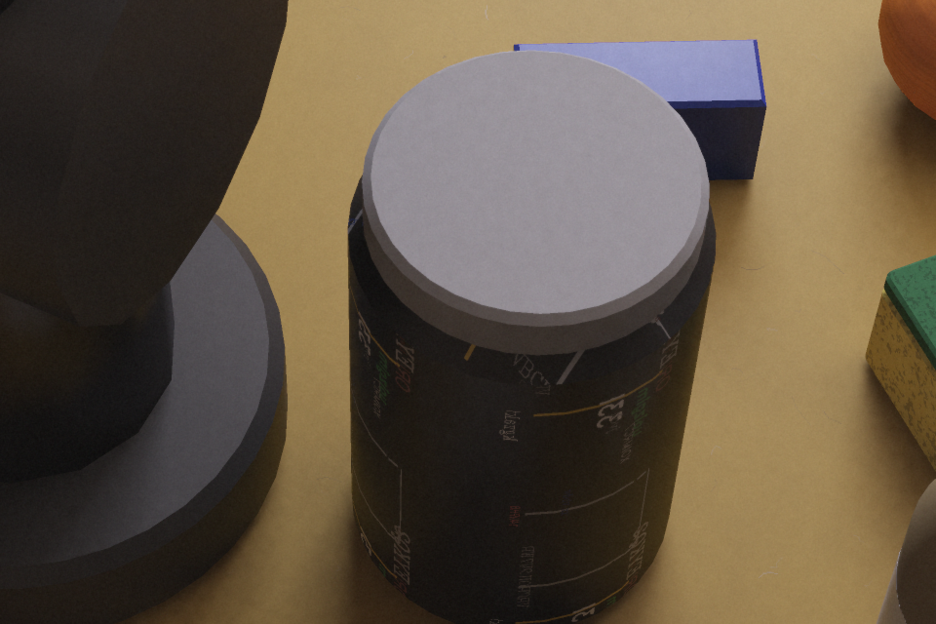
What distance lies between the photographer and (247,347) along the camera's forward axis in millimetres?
689

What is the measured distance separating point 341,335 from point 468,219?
0.159 m

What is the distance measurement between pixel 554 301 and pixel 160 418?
0.483ft

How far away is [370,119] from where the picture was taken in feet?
2.554

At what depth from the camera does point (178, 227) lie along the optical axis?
0.593m

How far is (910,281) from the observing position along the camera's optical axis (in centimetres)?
70.1

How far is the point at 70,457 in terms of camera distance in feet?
2.167

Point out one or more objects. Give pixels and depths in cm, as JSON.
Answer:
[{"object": "jar", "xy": [524, 334], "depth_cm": 57.1}]

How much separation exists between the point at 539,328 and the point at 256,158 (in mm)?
220

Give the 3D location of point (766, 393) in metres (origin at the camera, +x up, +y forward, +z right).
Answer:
(-0.022, 0.727, 0.082)

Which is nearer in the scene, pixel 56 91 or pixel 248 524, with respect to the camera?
pixel 56 91

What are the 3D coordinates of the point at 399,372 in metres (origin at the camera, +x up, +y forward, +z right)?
(-0.014, 0.599, -0.016)

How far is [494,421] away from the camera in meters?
0.594

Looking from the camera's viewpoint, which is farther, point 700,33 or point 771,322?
point 700,33

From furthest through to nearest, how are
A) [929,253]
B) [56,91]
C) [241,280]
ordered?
[929,253]
[241,280]
[56,91]

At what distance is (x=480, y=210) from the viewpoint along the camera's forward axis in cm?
58.3

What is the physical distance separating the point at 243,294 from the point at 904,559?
205mm

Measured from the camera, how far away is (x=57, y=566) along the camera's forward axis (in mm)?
651
